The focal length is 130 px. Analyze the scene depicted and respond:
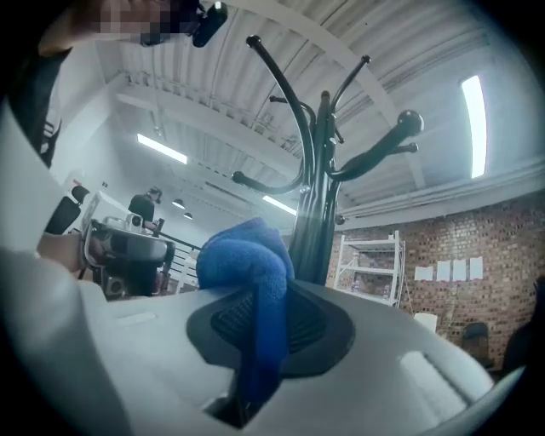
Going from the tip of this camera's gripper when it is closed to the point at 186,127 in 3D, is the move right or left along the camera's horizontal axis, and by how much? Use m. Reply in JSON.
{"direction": "left", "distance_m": 1.714}

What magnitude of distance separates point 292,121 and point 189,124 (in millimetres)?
1576

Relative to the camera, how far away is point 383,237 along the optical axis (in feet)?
6.74

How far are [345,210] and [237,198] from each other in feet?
10.32

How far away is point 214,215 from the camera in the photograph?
205.13 inches

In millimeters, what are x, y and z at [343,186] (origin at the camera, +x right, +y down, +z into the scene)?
(1432, -596, 2449)

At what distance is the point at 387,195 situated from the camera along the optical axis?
7.070 ft

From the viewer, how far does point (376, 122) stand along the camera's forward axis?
1.10m

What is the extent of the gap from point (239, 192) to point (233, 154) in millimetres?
1379

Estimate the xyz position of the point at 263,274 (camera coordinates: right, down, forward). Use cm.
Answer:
(-0.8, 4.2, 8.8)

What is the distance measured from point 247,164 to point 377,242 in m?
2.86

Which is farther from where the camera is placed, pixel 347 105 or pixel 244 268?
pixel 347 105

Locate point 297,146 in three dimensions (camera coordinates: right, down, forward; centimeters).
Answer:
(37.5, -110.5, 191.0)

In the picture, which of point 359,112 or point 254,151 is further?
point 254,151

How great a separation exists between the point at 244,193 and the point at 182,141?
2.13 metres

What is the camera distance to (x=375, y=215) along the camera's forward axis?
2.32m

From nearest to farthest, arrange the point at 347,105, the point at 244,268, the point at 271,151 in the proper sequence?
the point at 244,268, the point at 347,105, the point at 271,151

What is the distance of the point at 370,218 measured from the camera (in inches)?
94.51

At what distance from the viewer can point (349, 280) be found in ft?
7.43

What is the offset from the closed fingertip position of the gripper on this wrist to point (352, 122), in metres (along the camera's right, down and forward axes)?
(0.982, -1.214, 1.137)

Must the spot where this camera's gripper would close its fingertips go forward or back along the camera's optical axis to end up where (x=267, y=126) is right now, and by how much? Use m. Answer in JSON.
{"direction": "forward", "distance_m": 1.585}

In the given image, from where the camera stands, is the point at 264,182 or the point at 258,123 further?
the point at 264,182

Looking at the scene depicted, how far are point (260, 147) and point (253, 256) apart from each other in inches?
81.55

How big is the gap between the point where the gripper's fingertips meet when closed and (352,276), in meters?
2.93

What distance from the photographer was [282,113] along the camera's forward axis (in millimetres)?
1446

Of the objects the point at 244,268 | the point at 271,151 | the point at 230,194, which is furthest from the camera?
the point at 230,194

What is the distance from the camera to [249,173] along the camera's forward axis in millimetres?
2973
